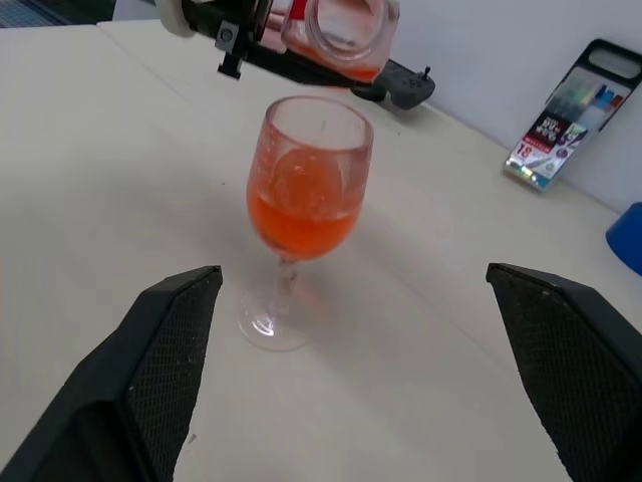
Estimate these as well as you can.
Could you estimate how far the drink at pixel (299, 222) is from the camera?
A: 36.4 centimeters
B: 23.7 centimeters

B

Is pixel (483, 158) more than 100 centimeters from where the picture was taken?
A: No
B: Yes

A

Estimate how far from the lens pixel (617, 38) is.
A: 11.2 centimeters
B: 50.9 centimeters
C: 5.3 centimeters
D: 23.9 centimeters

B

